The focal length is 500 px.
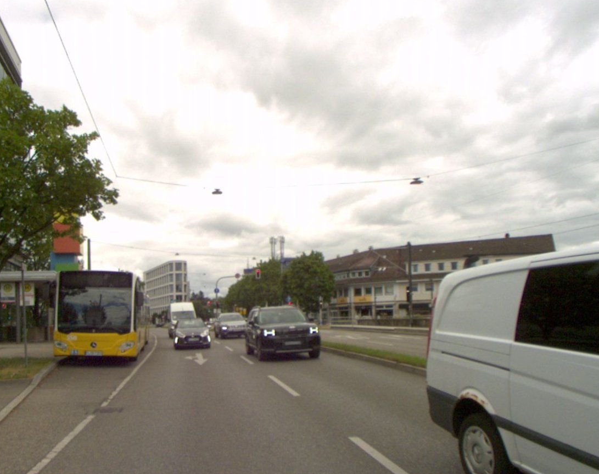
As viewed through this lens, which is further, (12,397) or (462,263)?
(462,263)

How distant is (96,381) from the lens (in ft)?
38.6

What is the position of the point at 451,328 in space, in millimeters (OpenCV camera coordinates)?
(1296, 841, 4761)

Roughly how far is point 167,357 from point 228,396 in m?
9.56

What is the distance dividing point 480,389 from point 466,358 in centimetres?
36

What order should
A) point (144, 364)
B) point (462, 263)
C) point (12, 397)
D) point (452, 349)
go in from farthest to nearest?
1. point (462, 263)
2. point (144, 364)
3. point (12, 397)
4. point (452, 349)

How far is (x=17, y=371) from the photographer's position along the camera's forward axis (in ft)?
39.5

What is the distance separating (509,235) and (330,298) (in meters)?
27.9

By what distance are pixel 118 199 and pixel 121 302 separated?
12.5 feet

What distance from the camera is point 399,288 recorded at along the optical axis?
261 feet

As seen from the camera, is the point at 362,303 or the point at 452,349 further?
the point at 362,303

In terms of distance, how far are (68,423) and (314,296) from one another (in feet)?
232

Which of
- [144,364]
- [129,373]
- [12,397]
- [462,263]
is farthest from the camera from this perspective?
[462,263]

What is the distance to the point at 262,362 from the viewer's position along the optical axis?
15.4m

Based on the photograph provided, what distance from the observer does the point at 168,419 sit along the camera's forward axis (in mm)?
7483

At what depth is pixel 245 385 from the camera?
11381 mm

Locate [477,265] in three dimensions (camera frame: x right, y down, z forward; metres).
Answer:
(25.96, 5.00, 83.76)

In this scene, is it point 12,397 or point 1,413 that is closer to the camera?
point 1,413

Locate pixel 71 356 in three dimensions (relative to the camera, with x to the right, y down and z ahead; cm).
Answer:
(-682, 348, 1355)

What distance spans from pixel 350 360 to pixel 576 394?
1255 cm

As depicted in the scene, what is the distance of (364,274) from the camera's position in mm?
82487

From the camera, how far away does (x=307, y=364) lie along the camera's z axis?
1540 cm

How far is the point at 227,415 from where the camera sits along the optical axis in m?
7.99
